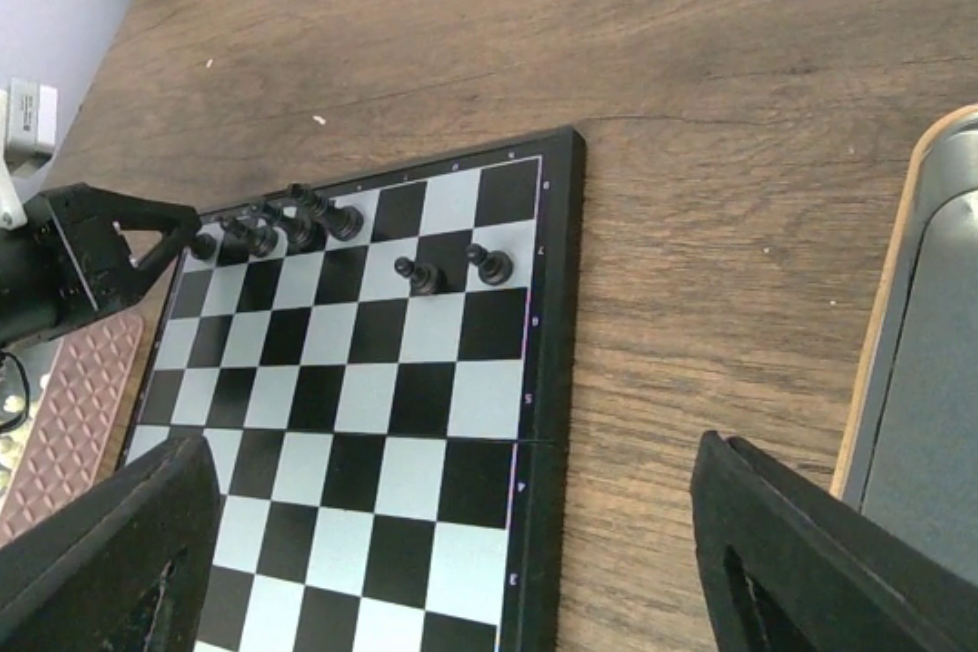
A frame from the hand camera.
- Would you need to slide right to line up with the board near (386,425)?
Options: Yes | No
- No
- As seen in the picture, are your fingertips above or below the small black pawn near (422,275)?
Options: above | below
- below
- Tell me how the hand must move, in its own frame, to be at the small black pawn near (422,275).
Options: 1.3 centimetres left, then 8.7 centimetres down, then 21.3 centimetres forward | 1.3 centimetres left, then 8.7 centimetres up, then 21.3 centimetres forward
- 1.3 centimetres left, then 8.7 centimetres down, then 21.3 centimetres forward
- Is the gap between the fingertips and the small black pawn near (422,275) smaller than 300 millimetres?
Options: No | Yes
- Yes
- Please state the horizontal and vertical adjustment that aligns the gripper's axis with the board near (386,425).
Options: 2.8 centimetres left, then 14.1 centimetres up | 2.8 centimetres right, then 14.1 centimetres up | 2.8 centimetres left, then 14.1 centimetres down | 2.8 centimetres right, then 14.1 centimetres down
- 2.8 centimetres left, then 14.1 centimetres down
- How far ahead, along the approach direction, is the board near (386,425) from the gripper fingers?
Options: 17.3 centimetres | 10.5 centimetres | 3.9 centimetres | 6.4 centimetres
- 17.3 centimetres
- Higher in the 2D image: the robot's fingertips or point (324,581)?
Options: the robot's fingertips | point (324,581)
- the robot's fingertips
